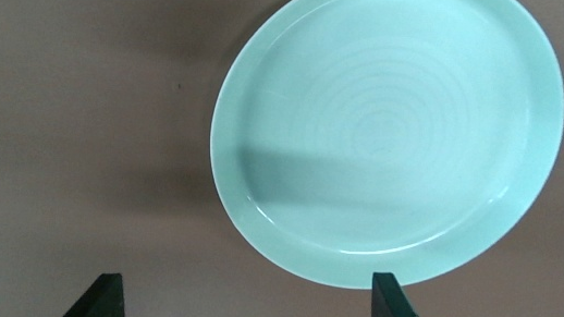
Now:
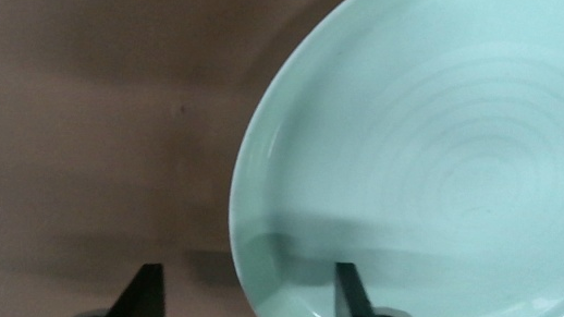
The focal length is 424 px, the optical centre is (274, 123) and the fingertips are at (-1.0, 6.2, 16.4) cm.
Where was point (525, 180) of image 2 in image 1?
[412, 130]
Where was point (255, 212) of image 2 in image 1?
[227, 145]
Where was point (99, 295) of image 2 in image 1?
[129, 209]
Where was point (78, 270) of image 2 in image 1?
[116, 190]
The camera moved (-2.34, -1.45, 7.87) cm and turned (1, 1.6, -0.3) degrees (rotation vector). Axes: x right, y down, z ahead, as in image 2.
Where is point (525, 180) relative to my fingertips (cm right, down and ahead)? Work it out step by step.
Same point in image 1: (412, 130)
Lens distortion: small
Corrected for the turn = (412, 130) rotated by (-1, -1.6, 0.3) degrees = (399, 138)
Disparity in x = 399 - 525 = -126 px
Pixels from centre = 399 - 274 = 125 px
Depth = (focal length * move right - pixels from centre * move ahead) / disparity = (424 * (-2.34) - 125 * 7.87) / (-126) = (-992.16 - 983.75) / (-126) = -1975.91 / (-126) = 15.7 cm
Right of the camera = (x - centre x) * depth / focal length = (525 - 274) * 15.7 / 424 = 9.3 cm
Down from the camera = (y - centre y) * depth / focal length = (180 - 123) * 15.7 / 424 = 2.1 cm
Offset = (right, down, depth) - fingertips = (9.3, 2.1, 15.7) - (-1.0, 6.2, 16.4) = (10.3, -4.1, -0.7) cm
If I closed now, would that point be between the fingertips? no
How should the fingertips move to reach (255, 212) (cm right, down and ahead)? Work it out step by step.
Same point in image 1: (227, 145)
Lens distortion: small
Corrected for the turn = (227, 145) rotated by (-1, -1.6, 0.3) degrees = (215, 152)
Disparity in y = 152 - 212 = -60 px
Pixels from centre = 152 - 123 = 29 px
Depth = (focal length * move down - pixels from centre * move ahead) / disparity = (424 * (-1.45) - 29 * 7.87) / (-60) = (-614.8 - 228.23) / (-60) = -843.03 / (-60) = 14.1 cm
Right of the camera = (x - centre x) * depth / focal length = (255 - 274) * 14.1 / 424 = -0.6 cm
Down from the camera = (y - centre y) * depth / focal length = (212 - 123) * 14.1 / 424 = 3.0 cm
Offset = (right, down, depth) - fingertips = (-0.6, 3.0, 14.1) - (-1.0, 6.2, 16.4) = (0.4, -3.2, -2.3) cm
If I closed now, would that point be between the fingertips? no
